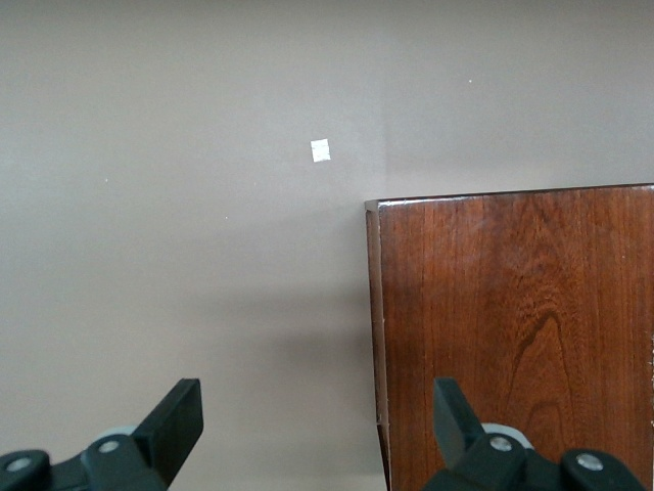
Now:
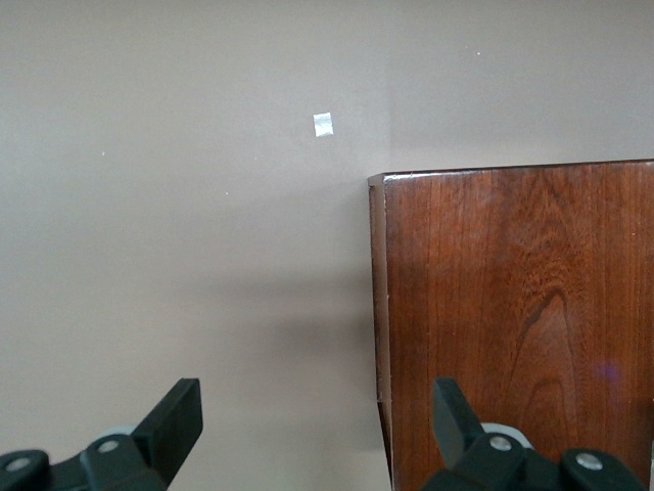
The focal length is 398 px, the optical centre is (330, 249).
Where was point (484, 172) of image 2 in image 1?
[476, 198]
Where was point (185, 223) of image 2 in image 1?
[185, 247]
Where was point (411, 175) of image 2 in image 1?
[404, 201]
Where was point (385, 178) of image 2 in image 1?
[379, 205]
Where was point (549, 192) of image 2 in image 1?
[539, 217]
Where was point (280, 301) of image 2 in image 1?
[279, 323]
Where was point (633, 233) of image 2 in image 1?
[623, 256]
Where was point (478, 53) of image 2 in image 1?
[470, 81]
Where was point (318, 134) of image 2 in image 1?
[316, 160]
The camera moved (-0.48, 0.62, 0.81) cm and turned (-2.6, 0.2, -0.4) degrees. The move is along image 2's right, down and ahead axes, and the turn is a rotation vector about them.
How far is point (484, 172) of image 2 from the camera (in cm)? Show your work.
Same point in image 1: (476, 198)
Lens distortion: small
Corrected for the turn = (476, 198) rotated by (2.6, -0.2, 0.4) degrees = (476, 181)
Parallax in y = 181 - 172 = 9 px, too small to triangulate
Depth by eye ~ 34.8 cm
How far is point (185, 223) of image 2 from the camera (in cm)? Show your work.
Same point in image 1: (185, 247)
Lens distortion: small
Corrected for the turn = (185, 247) rotated by (2.6, -0.2, 0.4) degrees = (183, 228)
Parallax in y = 228 - 223 = 5 px, too small to triangulate
Depth by eye ~ 57.4 cm
